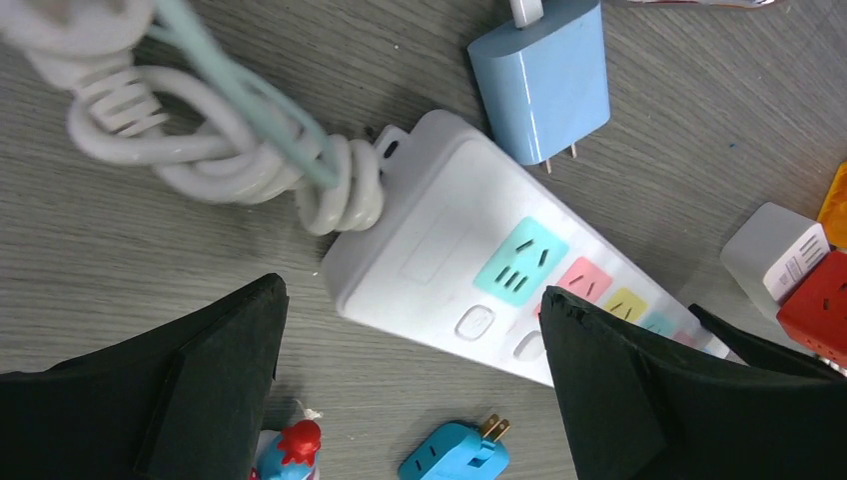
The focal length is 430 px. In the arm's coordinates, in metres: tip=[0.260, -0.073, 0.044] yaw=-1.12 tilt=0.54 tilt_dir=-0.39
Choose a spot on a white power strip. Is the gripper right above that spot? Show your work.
White power strip: pixel (439, 277)
Spot straight below the gripper: (413, 293)
Offset right in the image ≈ 0.010 m
Offset up in the image ≈ 0.004 m
Image right, in the arm's axes = (cos(yaw), sin(yaw)) = (cos(-1.12), sin(-1.12)) = (0.436, -0.900)
Image up, in the arm's axes = (-sin(yaw), cos(yaw)) = (0.900, 0.436)
Move = offset right · image right + offset up · image up = 0.010 · (0.436, -0.900) + 0.004 · (0.900, 0.436) = (0.008, -0.007) m
Target = tip + move = (0.260, -0.073) + (0.008, -0.007) = (0.268, -0.080) m
Length of the move = √(0.008² + (-0.007)²) = 0.011 m
Lined up (within 0.02 m)? 0.011 < 0.02, so yes
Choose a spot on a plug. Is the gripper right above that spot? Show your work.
Plug: pixel (536, 59)
Spot straight below the gripper: (413, 293)
Offset right in the image ≈ 0.045 m
Offset up in the image ≈ 0.073 m
Image right, in the arm's axes = (cos(yaw), sin(yaw)) = (cos(-1.12), sin(-1.12)) = (0.436, -0.900)
Image up, in the arm's axes = (-sin(yaw), cos(yaw)) = (0.900, 0.436)
Move = offset right · image right + offset up · image up = 0.045 · (0.436, -0.900) + 0.073 · (0.900, 0.436) = (0.085, -0.009) m
Target = tip + move = (0.260, -0.073) + (0.085, -0.009) = (0.345, -0.082) m
Length of the move = √(0.085² + (-0.009)²) = 0.085 m
Lined up (within 0.02 m)? 0.085 ≥ 0.02, so no
